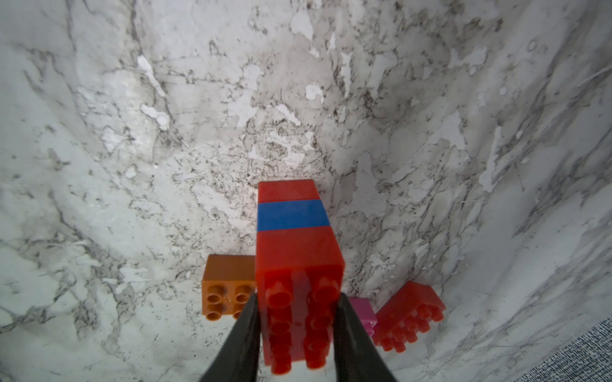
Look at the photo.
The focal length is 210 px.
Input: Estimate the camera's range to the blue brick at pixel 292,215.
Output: roughly 9.6 centimetres
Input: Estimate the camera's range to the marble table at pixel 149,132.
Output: roughly 9.8 centimetres
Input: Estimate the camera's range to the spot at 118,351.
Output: roughly 17.0 centimetres
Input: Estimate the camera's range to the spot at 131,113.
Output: roughly 9.3 centimetres
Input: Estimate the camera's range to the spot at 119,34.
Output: roughly 8.1 centimetres
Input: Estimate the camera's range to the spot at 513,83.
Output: roughly 11.8 centimetres
